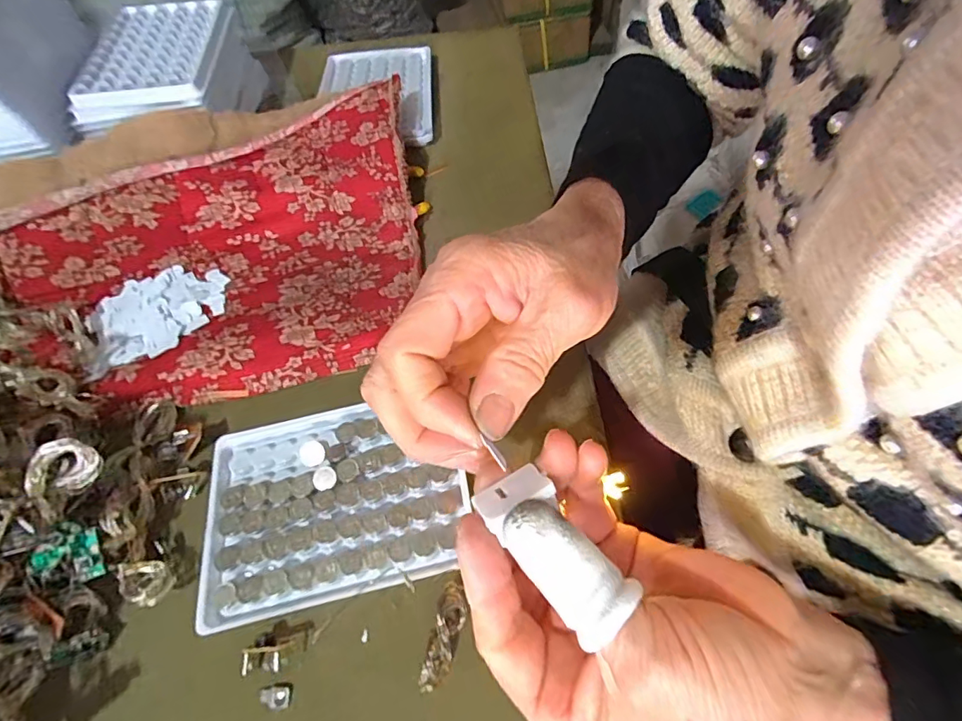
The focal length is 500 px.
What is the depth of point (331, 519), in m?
0.25
